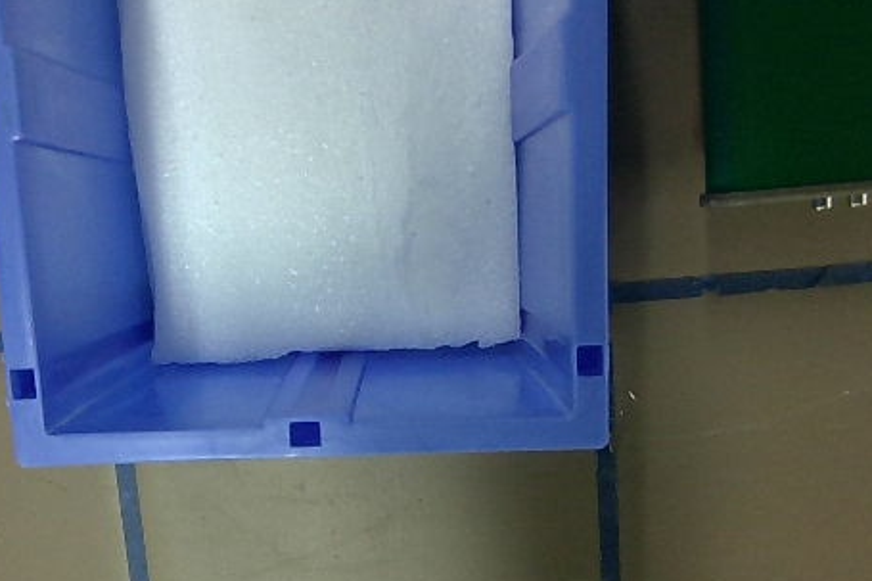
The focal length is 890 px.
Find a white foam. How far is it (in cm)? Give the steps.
Location: (319, 45)
Edge pixels: (131, 132), (509, 124)
Apparent size = √((509 − 131)² + (132 − 124)²) = 378 px
Real size ≈ 16.3 cm
Distance from the camera = focal length × real size ÷ apparent size = 890 × 16.3 ÷ 378 = 38.4 cm
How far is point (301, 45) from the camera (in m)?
0.379
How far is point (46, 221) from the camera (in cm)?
31.3
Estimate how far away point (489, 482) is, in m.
0.443
